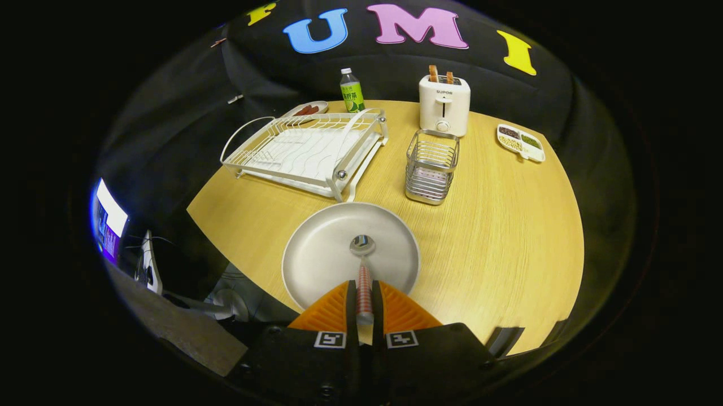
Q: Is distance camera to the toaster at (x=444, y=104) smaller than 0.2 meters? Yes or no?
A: no
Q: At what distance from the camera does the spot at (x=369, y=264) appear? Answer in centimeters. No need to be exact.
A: about 24 centimeters
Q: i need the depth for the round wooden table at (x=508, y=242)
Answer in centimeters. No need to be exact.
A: about 22 centimeters
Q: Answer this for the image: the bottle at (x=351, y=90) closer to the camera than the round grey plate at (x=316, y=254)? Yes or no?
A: no
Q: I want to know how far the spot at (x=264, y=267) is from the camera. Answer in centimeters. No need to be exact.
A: about 27 centimeters
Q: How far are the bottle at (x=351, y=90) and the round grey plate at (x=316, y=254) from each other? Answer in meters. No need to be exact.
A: about 0.50 meters
